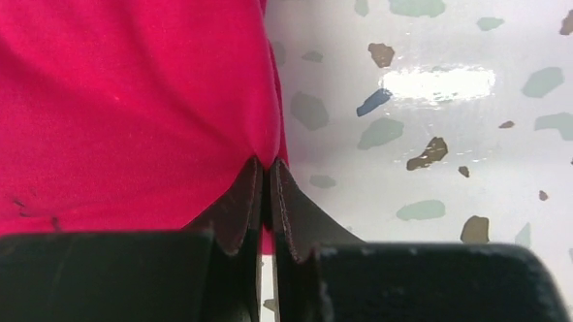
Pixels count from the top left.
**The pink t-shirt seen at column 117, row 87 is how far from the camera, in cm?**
15.3 cm.

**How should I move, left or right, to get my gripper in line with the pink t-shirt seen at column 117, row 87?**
The answer is left.

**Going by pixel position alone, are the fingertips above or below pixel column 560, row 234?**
The fingertips appear above pixel column 560, row 234 in the image.

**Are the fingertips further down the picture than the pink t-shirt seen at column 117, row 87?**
Yes.

